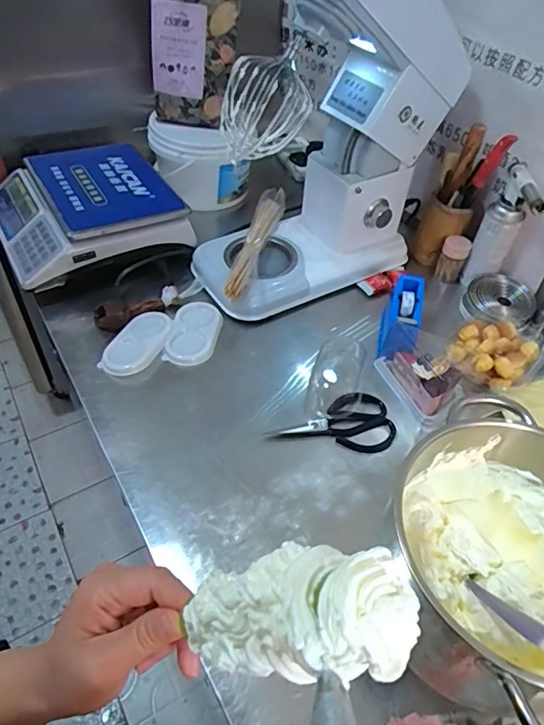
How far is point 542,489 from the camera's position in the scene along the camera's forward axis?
21.14 inches

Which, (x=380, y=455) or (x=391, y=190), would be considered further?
(x=391, y=190)

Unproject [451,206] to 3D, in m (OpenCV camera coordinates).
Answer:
(0.336, -0.292, 0.945)

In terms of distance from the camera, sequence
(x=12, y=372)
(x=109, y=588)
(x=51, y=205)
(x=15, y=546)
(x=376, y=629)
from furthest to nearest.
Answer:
(x=12, y=372) → (x=15, y=546) → (x=51, y=205) → (x=109, y=588) → (x=376, y=629)

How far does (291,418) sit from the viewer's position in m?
0.744

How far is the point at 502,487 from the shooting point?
560 millimetres

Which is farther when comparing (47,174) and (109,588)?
(47,174)

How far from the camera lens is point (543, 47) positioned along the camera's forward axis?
787 millimetres

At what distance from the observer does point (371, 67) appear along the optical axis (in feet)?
2.747

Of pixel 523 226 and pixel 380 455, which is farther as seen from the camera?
pixel 523 226

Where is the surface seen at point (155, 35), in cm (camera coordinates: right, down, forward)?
(-21.8, -61.0, 93.4)

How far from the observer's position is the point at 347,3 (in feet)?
2.145

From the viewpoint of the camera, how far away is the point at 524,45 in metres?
0.812

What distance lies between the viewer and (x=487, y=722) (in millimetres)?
505

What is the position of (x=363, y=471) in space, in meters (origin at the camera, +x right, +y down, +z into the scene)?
(0.129, 0.153, 0.704)

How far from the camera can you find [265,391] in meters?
0.768

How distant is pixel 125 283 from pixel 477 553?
732 millimetres

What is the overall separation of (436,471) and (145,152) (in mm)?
970

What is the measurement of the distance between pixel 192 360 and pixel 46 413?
3.354 ft

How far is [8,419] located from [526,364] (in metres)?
1.492

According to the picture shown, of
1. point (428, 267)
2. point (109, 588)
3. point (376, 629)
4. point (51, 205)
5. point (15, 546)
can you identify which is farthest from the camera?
point (15, 546)

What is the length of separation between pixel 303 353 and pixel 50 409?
1135 millimetres

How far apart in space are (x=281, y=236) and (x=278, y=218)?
0.049 metres
